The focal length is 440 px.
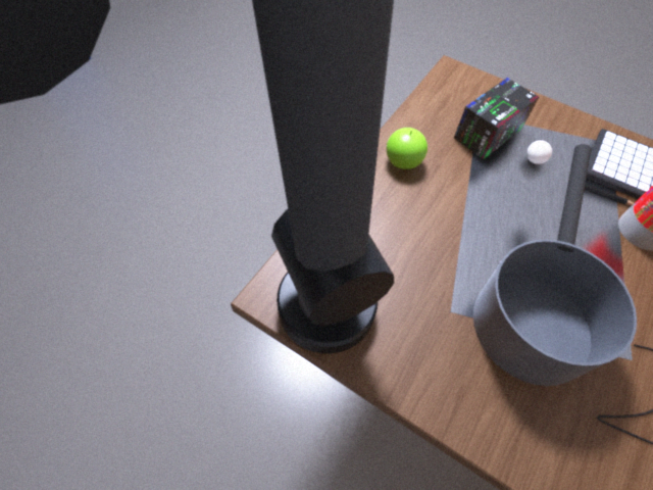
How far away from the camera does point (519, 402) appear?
57.0 cm

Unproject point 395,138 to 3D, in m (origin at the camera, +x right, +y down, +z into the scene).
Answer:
(0.115, -0.177, 0.737)

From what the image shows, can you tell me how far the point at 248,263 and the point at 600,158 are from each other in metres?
1.03

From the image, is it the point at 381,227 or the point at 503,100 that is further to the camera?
the point at 503,100

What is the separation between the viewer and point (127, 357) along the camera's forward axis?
1.29 metres

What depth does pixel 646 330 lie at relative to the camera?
63.1 centimetres

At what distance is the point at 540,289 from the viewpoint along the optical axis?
65.4cm

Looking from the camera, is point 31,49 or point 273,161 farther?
point 273,161

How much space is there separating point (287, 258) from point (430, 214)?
1.047 ft

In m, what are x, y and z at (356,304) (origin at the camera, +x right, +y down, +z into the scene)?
(0.034, 0.068, 0.507)

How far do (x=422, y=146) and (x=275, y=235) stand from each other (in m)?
0.34

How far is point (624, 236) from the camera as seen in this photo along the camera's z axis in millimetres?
715

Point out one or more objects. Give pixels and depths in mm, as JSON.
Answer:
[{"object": "box", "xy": [495, 117], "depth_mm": 746}, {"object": "pot", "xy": [555, 302], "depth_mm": 643}, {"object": "pencil", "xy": [607, 195], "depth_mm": 752}, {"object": "ball", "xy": [539, 152], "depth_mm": 766}]

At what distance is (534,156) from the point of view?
30.43 inches

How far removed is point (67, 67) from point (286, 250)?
334 millimetres

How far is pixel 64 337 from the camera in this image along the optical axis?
51.61 inches

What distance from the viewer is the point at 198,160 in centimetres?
170.2
